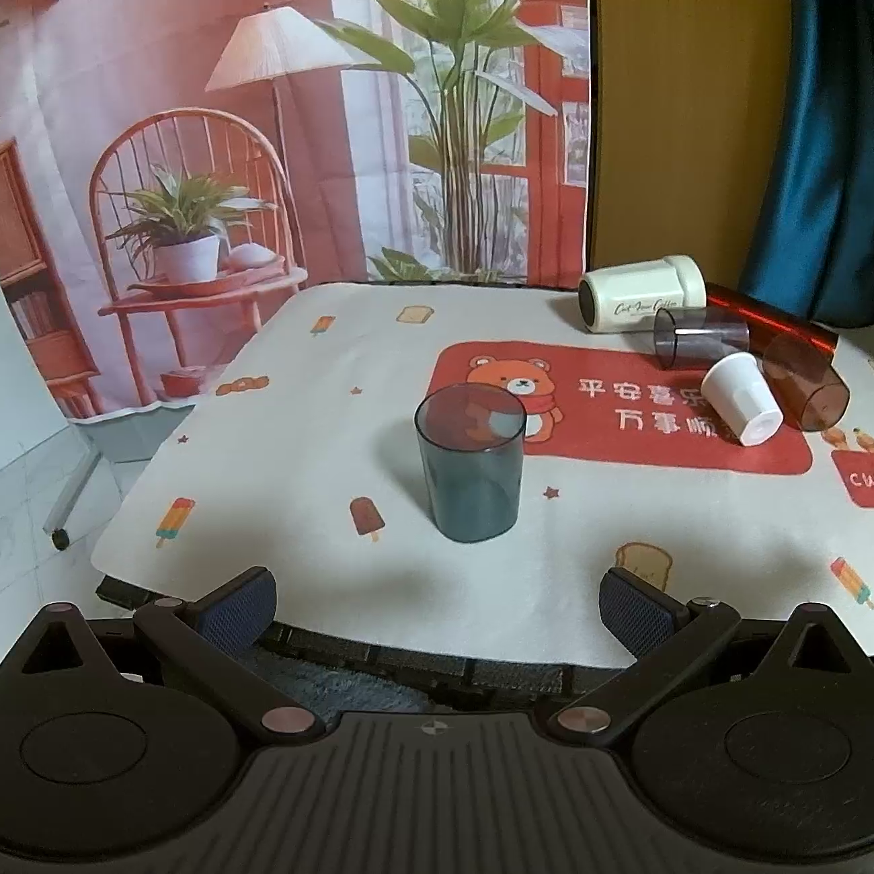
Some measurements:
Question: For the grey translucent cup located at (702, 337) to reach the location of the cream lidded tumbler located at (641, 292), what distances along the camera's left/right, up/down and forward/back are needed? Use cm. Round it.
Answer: Left: 5 cm, up: 6 cm, forward: 5 cm.

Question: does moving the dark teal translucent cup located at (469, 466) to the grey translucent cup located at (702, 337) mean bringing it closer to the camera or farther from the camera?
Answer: Farther.

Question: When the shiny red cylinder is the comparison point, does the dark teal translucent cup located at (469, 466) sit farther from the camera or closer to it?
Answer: Closer.

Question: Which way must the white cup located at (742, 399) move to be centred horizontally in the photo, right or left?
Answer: Left.

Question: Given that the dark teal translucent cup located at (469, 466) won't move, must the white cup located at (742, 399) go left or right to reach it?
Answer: Left.

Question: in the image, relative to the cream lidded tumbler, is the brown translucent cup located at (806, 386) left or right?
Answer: Right.

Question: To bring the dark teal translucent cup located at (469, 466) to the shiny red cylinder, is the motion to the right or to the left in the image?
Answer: Right.

